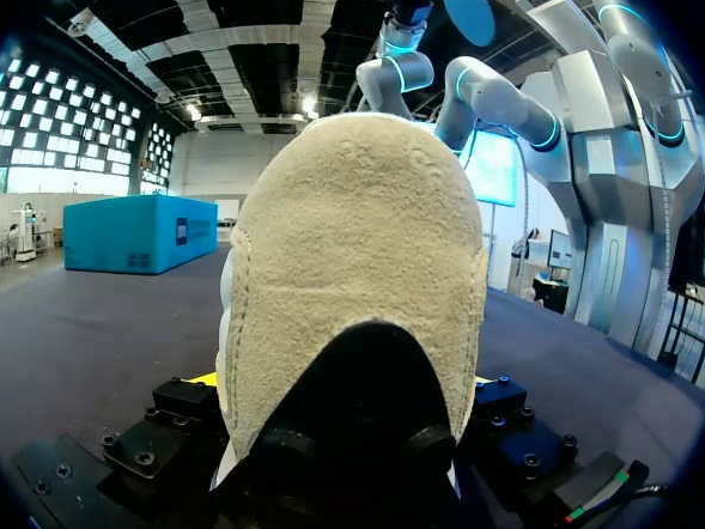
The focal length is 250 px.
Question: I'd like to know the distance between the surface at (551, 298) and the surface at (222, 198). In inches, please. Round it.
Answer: Best guess: 300 inches.

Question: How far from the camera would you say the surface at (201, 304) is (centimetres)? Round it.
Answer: That's 25 centimetres.

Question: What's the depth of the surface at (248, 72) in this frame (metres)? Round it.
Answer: That's 3.87 metres.

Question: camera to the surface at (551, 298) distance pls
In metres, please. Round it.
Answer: Depth: 1.85 metres.

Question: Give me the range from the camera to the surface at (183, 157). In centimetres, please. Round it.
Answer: The depth is 587 centimetres.

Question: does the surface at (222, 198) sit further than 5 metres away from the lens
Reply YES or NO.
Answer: YES.

